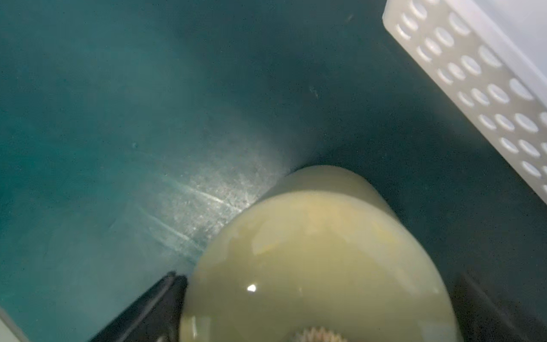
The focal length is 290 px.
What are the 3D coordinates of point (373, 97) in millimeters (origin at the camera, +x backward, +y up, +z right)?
(-156, 40, 58)

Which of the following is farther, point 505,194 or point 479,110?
point 505,194

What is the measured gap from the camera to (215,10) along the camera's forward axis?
0.553ft

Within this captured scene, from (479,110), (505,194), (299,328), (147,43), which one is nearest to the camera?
(299,328)

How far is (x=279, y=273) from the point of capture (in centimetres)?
7.5

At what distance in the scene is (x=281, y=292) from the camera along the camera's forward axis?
74 millimetres

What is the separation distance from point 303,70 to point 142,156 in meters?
0.11

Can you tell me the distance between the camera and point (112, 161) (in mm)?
191

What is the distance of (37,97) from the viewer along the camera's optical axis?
19.6 centimetres

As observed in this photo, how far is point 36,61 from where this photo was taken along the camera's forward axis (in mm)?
194

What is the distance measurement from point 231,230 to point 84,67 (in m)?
0.16

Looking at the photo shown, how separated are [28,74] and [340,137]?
0.19m

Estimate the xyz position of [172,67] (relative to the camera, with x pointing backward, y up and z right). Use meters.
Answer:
(-0.177, 0.059, -0.059)

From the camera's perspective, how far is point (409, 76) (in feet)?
0.49

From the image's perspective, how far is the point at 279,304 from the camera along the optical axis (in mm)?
74

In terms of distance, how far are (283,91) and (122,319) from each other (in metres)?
0.12

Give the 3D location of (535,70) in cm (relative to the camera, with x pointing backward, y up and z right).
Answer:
(-7.7, 2.9, 8.3)

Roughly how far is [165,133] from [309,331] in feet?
0.47

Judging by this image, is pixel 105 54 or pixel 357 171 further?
pixel 105 54

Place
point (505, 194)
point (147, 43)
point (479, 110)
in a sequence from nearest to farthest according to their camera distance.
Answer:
point (479, 110) < point (505, 194) < point (147, 43)

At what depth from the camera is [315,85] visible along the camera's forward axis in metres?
0.16

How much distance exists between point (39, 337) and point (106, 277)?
0.05 meters

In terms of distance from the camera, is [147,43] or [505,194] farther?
[147,43]
